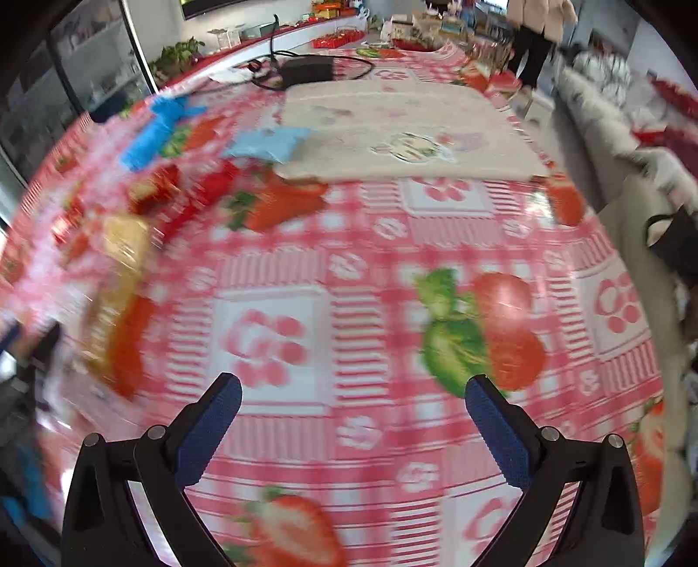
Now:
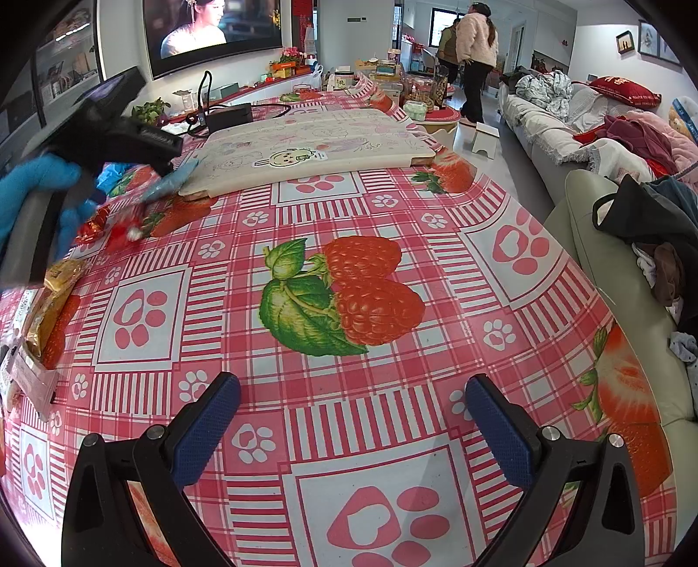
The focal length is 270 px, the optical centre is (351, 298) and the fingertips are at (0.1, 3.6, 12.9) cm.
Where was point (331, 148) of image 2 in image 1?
[453, 143]
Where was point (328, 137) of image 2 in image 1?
[443, 124]
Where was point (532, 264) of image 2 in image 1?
[621, 325]
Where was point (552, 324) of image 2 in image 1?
[623, 380]
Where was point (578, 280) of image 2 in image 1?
[649, 353]
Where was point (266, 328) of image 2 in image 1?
[432, 374]
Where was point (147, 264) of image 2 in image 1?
[256, 273]
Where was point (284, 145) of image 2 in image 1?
[397, 125]
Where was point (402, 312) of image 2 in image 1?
[533, 361]
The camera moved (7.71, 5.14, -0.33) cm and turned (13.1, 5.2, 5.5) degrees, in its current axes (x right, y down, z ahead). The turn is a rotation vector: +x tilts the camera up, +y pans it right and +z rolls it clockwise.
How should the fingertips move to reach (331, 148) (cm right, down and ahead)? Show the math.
Same point in image 1: (453, 143)
Lens distortion: too large to triangulate
Estimated depth ≈ 22.8 cm
Right of the camera ≈ -1.9 cm
Down from the camera ≈ -14.3 cm
Offset = (right, down, depth) - fingertips = (-1.9, -14.3, 22.8) - (0.1, 3.6, 12.9) = (-2.0, -17.9, 9.9) cm
Between the fingers? no
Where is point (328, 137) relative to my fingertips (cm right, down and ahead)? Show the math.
Same point in image 1: (443, 124)
Lens distortion: too large to triangulate
Estimated depth ≈ 25.1 cm
Right of the camera ≈ -2.4 cm
Down from the camera ≈ -17.3 cm
Offset = (right, down, depth) - fingertips = (-2.4, -17.3, 25.1) - (0.1, 3.6, 12.9) = (-2.5, -20.9, 12.2) cm
Between the fingers? no
